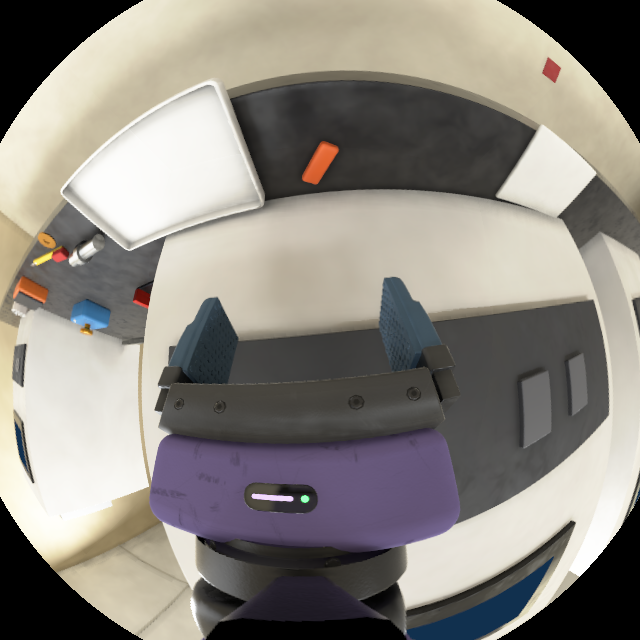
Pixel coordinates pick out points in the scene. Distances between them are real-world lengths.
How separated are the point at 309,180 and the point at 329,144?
5.5 cm

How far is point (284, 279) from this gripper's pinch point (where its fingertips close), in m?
0.108

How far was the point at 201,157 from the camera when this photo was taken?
0.583 feet

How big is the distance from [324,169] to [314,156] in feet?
0.071

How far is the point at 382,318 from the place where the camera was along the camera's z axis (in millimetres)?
128

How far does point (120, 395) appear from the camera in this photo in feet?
2.583

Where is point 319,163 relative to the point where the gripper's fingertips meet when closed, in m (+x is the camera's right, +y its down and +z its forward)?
(0.010, -0.174, 0.078)

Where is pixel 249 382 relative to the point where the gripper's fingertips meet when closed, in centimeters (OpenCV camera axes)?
(-5.2, 6.2, 5.5)

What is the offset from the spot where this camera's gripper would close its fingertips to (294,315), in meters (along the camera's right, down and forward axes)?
(-0.014, 0.001, 0.085)

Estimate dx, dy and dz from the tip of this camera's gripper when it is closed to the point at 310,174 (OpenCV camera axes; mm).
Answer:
(-1, -168, 93)

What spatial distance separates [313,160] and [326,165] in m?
0.017

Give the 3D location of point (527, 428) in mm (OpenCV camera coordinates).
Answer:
(218, 114, 137)

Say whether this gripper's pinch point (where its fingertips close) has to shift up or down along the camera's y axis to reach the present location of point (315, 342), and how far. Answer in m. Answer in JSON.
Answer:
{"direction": "down", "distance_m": 0.025}

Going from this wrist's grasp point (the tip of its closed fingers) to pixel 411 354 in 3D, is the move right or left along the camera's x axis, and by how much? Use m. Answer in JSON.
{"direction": "right", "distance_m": 0.048}

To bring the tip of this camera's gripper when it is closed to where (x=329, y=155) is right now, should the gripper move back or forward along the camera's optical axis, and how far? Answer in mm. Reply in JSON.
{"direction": "forward", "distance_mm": 67}

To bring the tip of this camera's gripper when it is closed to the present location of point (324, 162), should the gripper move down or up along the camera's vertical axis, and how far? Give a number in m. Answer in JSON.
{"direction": "up", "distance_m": 0.175}

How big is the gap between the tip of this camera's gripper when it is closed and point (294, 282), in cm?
10.2

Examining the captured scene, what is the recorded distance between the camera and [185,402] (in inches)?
2.51

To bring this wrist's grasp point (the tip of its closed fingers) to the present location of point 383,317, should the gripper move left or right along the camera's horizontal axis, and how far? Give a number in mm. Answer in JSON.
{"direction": "right", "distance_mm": 48}

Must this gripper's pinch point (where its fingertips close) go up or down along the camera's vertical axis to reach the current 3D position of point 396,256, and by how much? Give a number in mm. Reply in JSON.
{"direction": "up", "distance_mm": 65}
